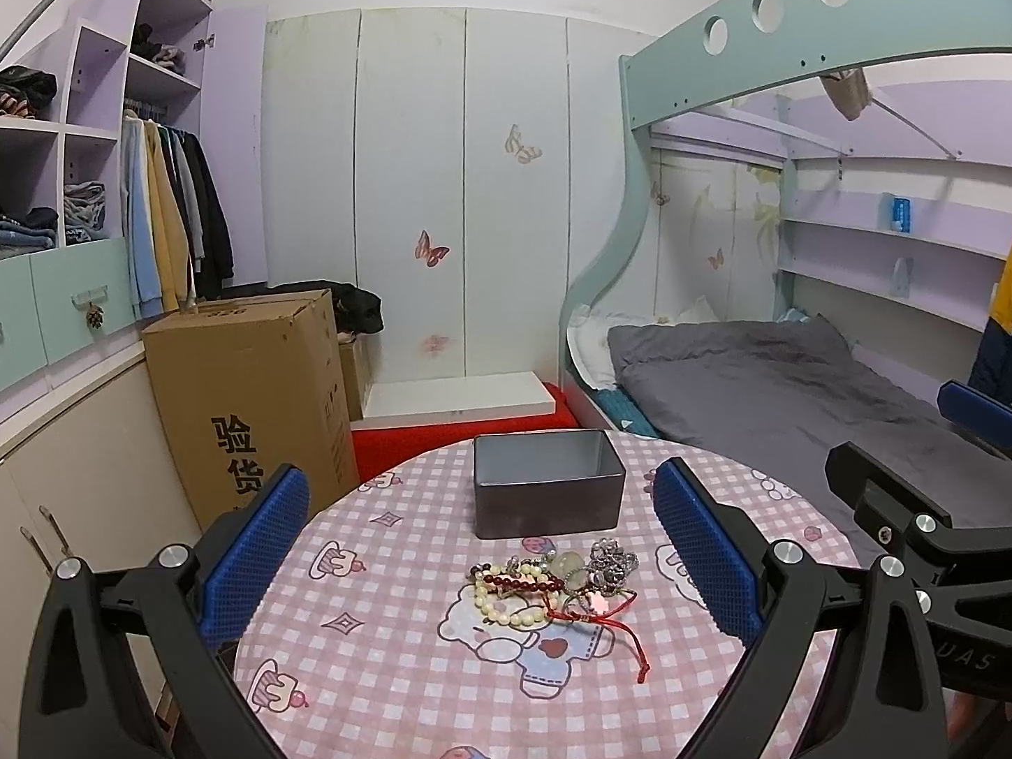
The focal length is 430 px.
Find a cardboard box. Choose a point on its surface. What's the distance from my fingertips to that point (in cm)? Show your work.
Where the fingertips would meet: at (481, 454), depth: about 13.1 cm
Cardboard box: at (353, 345), depth: about 126.5 cm
Forward = object depth - fingertip depth = 126.5 - 13.1 = 113.4 cm
Right of the fingertips: about -38.8 cm
Down from the fingertips: about -2.3 cm
Total distance = sqrt(forward^2 + right^2 + down^2) = sqrt(113.4^2 + (-38.8)^2 + (-2.3)^2) = 119.9 cm
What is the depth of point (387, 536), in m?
0.39
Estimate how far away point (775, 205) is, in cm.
161.0
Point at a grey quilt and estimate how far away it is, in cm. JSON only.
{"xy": [767, 395], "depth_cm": 104.5}
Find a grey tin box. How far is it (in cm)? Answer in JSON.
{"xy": [539, 484], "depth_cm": 36.7}
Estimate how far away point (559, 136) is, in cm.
145.0
